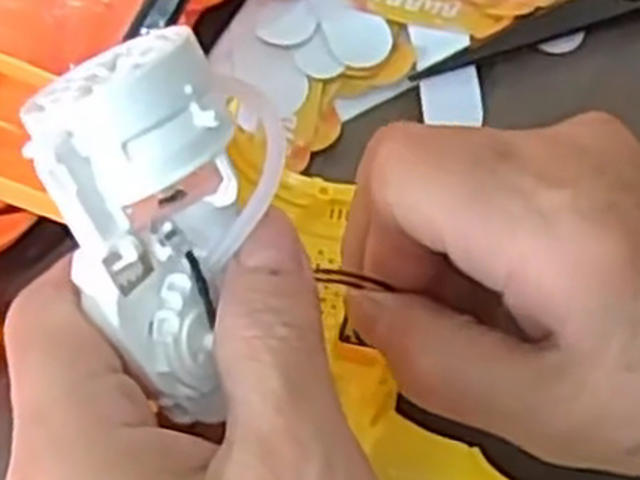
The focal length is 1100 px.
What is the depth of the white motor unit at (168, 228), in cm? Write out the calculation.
Endpoints: (90, 58), (222, 422)
Real size ≈ 7.5 cm
Size in pixels = √((222 - 90)² + (422 - 58)²) = 387 px
Depth = focal length × real size / size in pixels = 1100 × 7.5 / 387 = 21.3 cm
